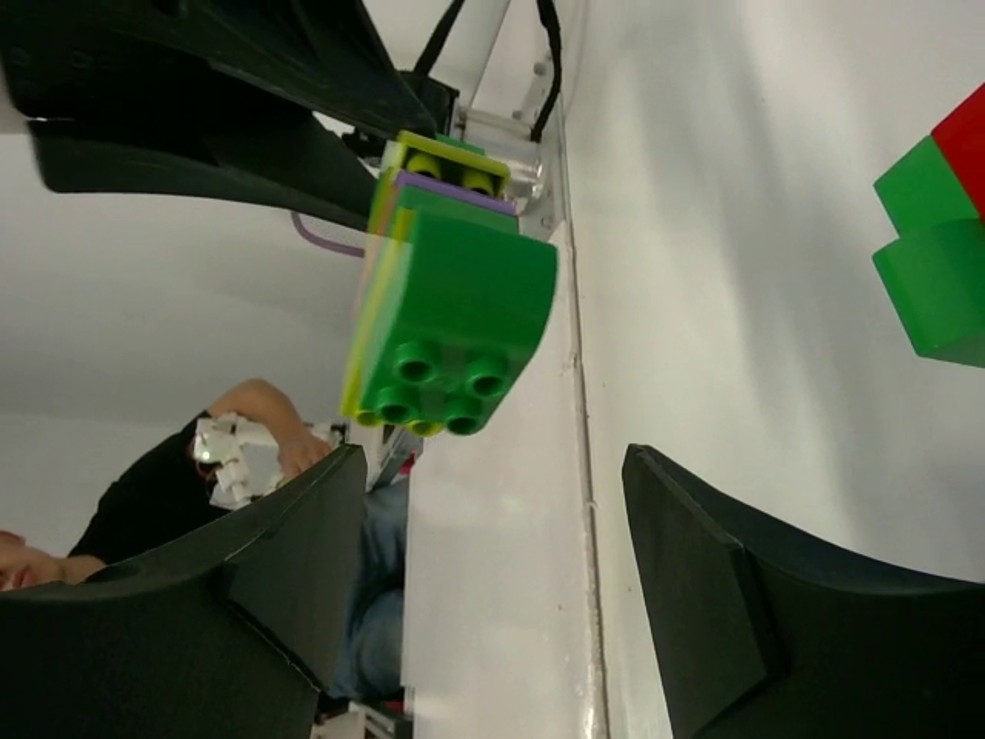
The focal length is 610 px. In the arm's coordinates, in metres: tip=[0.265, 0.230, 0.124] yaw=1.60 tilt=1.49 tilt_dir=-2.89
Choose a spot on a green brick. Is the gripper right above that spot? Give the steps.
Green brick: at (931, 270)
Going straight down, the gripper lands at: (897, 509)
Error right in the picture ≈ 0.060 m
Error up in the picture ≈ 0.039 m
Picture right, in the arm's axes = (cos(yaw), sin(yaw)) = (cos(1.60), sin(1.60)) = (-0.029, 1.000)
Picture up, in the arm's axes = (-sin(yaw), cos(yaw)) = (-1.000, -0.029)
Move = error right * picture right + error up * picture up = 0.060 * (-0.029, 1.000) + 0.039 * (-1.000, -0.029) = (-0.041, 0.059) m
Goal = tip + move = (0.265, 0.230) + (-0.041, 0.059) = (0.224, 0.289) m
Distance to move = sqrt((-0.041)^2 + 0.059^2) = 0.072 m
Lined up (within 0.02 m)? 0.072 >= 0.02, so no
